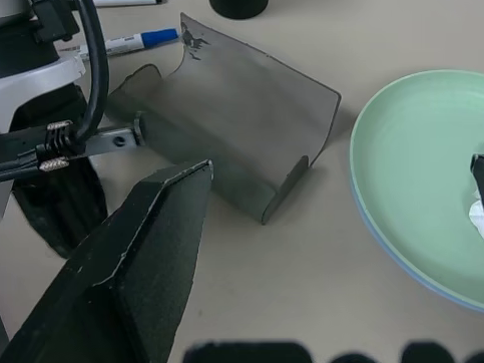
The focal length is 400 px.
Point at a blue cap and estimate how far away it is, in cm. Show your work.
Location: (153, 38)
Edge pixels: (142, 40), (178, 33)
Apparent size = sqrt((178 - 142)^2 + (40 - 33)^2) = 37 px
True size: about 3.0 cm
Distance from the camera = focal length * true size / apparent size = 400 * 3.0 / 37 = 32.4 cm
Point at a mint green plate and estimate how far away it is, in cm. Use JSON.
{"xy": [418, 133], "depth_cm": 29.7}
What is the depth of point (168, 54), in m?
0.33
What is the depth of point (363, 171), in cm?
27.3
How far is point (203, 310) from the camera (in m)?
0.22
